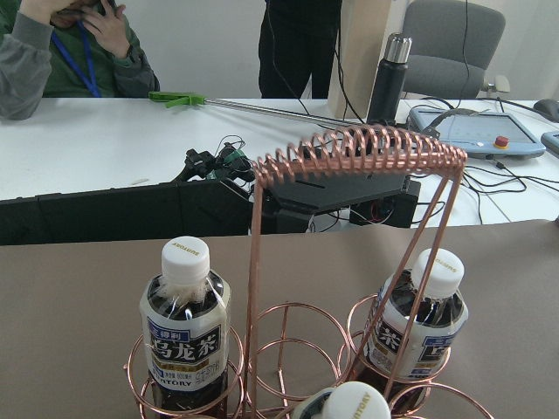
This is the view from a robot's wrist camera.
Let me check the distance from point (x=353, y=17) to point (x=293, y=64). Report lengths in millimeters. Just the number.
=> 442
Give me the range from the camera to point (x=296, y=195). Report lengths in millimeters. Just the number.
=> 632
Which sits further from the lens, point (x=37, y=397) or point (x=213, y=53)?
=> point (x=213, y=53)
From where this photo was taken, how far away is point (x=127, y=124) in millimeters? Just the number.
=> 1029
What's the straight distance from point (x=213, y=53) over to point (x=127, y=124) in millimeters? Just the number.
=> 1523
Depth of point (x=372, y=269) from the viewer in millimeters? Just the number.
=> 555
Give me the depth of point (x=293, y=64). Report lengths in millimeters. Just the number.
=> 1397
